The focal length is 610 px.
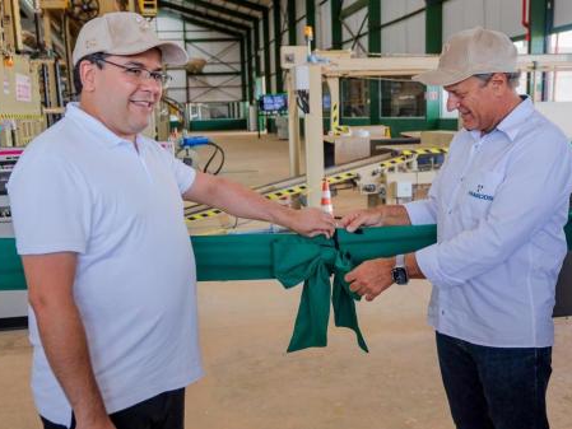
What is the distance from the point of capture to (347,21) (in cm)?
2208

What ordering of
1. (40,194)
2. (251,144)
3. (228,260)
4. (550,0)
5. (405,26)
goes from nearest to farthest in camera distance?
(40,194), (228,260), (550,0), (405,26), (251,144)

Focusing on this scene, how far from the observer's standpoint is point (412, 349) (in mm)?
3775

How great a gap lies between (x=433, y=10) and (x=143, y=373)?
53.0ft

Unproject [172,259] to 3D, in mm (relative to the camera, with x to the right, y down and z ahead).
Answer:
(-283, 112, 1541)

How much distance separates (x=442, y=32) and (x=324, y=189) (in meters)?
11.8

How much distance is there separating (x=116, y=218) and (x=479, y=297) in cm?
102

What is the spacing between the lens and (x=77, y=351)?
4.38 feet

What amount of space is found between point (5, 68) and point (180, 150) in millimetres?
3600

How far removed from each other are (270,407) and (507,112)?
2.07 metres

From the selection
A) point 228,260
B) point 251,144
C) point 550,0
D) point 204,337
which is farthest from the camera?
point 251,144

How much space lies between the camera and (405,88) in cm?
1862

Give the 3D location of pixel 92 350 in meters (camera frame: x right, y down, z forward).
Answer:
(-0.46, 0.32, 1.46)

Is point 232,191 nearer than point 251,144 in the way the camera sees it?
Yes

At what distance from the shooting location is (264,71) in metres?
33.6

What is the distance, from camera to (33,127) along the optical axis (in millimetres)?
8515

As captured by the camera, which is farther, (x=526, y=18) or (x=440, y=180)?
(x=526, y=18)

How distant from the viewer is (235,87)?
124 feet

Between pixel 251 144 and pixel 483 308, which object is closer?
pixel 483 308

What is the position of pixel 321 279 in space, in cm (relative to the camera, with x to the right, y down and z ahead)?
(12, 22, 207)

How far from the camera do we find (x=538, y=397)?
173 centimetres

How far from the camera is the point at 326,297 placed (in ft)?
6.78

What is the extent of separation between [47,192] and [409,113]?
710 inches
